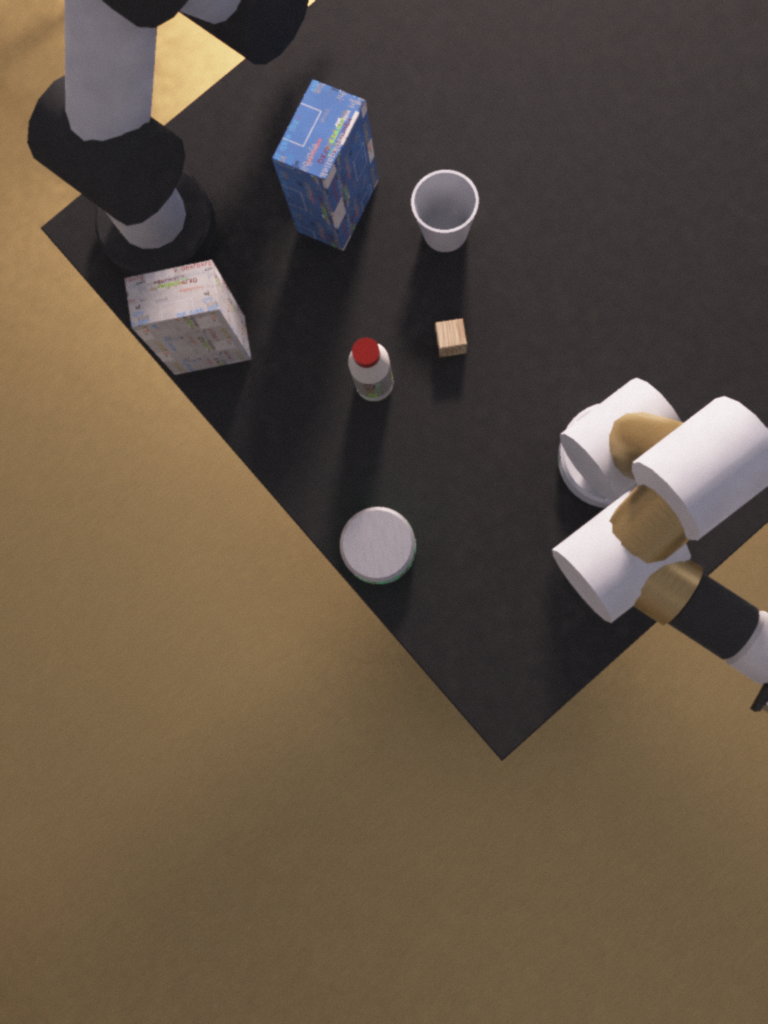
How far are the box @ (327,164) and the point at (635,129) from each other?
41.6 centimeters.
Pick the nearer of the box @ (327,164) and the point at (156,1).
The point at (156,1).
Find the depth of the point at (152,146).
100.1 centimeters.
the depth at the cube @ (451,337)?
114.6 centimeters.
From where the camera is, is the point at (671,456) the more distant one compared to the cup @ (445,208)? Answer yes or no.
No.
